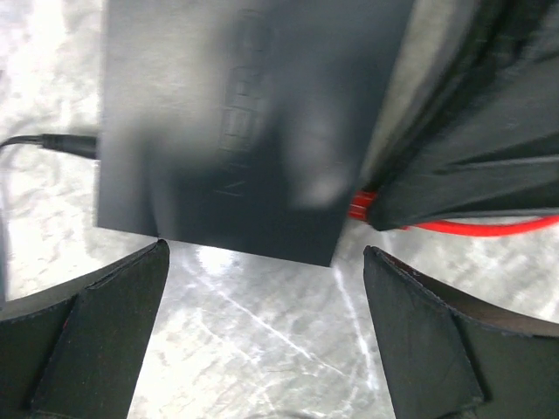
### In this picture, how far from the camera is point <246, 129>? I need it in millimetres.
127 mm

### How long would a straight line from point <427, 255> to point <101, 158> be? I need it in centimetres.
16.4 cm

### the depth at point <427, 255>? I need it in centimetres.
18.5 cm

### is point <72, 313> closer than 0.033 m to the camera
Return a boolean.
False

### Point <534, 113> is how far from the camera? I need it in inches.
4.3 in

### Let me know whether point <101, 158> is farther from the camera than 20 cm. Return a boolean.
False

